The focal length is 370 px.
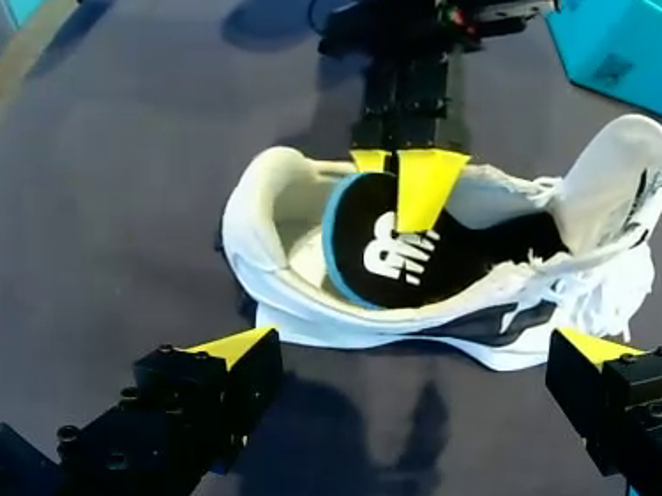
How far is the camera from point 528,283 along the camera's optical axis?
14.3 cm

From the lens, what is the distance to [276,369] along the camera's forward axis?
0.385ft

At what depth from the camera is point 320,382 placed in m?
0.223

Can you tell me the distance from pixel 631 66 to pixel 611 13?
0.235 feet

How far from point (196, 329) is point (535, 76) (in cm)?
39.5

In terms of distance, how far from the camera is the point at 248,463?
0.203 metres

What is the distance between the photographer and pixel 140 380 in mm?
75

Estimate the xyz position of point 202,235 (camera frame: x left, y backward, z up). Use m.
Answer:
(0.091, -0.251, 0.006)

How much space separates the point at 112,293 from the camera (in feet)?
0.764

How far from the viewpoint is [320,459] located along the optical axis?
20.6 centimetres

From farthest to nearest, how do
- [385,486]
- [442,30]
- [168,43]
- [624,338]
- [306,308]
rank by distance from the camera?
[168,43] > [624,338] > [385,486] > [306,308] > [442,30]

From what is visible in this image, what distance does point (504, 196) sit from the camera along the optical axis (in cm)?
16.7

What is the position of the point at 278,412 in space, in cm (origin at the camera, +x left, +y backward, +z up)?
(3.7, -21.6, -10.2)

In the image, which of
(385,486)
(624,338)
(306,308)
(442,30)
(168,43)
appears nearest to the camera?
(442,30)

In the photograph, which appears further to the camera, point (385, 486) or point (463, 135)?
point (385, 486)

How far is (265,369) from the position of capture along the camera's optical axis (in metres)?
0.107

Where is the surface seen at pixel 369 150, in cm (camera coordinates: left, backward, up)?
(-1.7, -16.8, 4.5)

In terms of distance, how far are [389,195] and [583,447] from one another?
241 millimetres

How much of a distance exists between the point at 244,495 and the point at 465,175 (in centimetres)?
23.1

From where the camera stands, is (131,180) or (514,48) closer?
(131,180)

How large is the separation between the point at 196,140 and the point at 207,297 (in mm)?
123

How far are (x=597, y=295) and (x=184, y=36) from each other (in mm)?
418

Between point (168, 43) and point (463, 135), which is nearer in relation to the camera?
point (463, 135)
